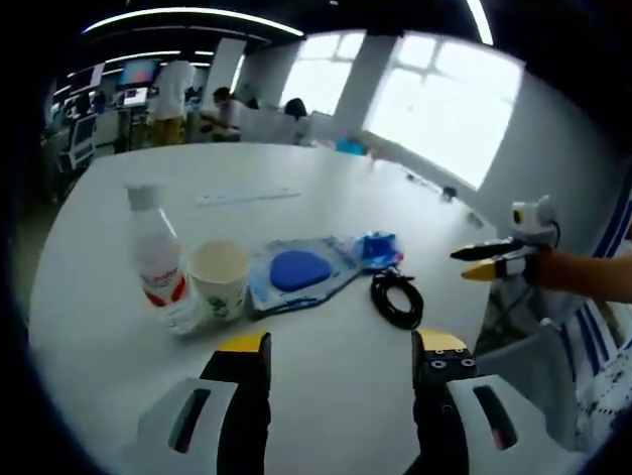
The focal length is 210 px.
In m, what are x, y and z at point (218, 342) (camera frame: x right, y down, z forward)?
(-0.118, 0.122, 0.212)

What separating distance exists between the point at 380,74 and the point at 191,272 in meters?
3.131

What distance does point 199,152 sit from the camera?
0.716 metres

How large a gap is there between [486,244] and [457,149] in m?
2.199

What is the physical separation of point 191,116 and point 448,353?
332.0cm

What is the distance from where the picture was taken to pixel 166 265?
148 millimetres

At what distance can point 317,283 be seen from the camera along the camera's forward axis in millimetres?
334

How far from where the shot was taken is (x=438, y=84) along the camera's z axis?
171.9 centimetres

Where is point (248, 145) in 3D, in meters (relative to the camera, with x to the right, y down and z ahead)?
(-0.336, -0.445, 0.941)

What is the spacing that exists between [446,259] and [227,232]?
570mm

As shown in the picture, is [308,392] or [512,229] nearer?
[308,392]

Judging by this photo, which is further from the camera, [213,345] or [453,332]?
[453,332]

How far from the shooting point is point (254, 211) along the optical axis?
46.8 centimetres

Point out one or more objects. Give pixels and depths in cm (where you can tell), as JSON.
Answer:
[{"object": "clear water bottle", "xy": [158, 262]}, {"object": "white table", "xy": [325, 387], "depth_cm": 20.0}, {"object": "thin white strip", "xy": [247, 197], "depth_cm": 51.6}, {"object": "paper cup", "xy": [219, 276], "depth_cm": 21.9}, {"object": "blue pack", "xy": [377, 249], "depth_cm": 44.4}, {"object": "coiled black cable", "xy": [397, 298]}]

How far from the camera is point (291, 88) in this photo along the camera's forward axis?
11.466 ft

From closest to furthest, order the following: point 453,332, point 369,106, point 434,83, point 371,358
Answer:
point 371,358 < point 453,332 < point 434,83 < point 369,106

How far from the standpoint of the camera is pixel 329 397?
0.623ft

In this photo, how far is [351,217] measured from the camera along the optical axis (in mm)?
574
